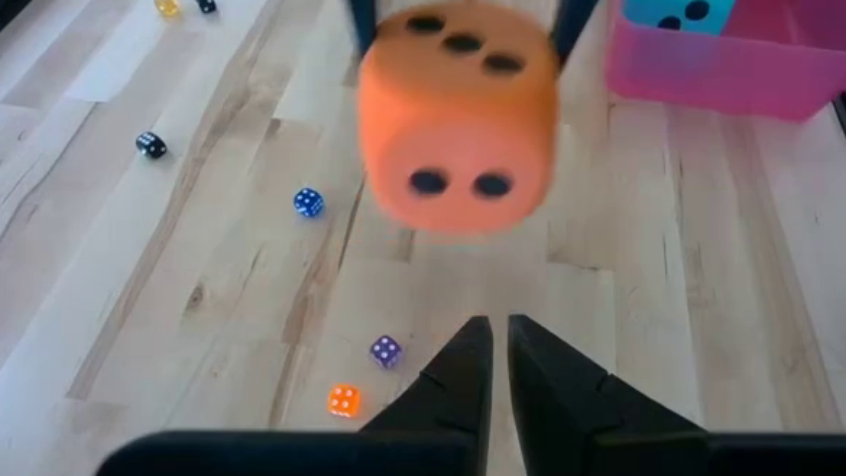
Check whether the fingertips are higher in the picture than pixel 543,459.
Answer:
Yes.
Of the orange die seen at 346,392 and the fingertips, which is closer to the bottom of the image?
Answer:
The orange die seen at 346,392.
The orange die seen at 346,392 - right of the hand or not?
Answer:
No.
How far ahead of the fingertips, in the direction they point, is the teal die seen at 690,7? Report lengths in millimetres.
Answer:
Approx. 296 millimetres.
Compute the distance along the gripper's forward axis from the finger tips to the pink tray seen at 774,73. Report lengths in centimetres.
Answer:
Approx. 26.5 centimetres.
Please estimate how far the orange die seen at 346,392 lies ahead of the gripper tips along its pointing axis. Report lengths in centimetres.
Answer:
Approx. 11.7 centimetres.
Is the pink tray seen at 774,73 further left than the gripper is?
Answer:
No.
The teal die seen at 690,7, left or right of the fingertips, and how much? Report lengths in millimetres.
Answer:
Right by 164 millimetres.
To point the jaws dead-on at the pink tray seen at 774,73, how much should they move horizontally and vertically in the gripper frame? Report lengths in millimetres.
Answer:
Right by 219 millimetres, up by 61 millimetres.
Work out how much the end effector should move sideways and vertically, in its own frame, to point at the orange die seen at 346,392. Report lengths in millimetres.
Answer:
Left by 72 millimetres, down by 105 millimetres.
